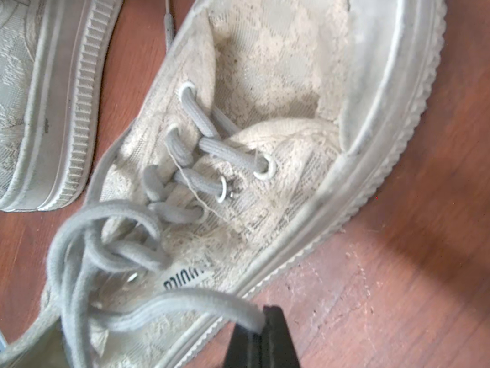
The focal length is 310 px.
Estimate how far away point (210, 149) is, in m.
0.11
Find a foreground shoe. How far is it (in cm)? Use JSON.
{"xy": [265, 139], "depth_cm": 10.1}
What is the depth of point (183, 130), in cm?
11.5
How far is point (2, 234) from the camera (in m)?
0.28
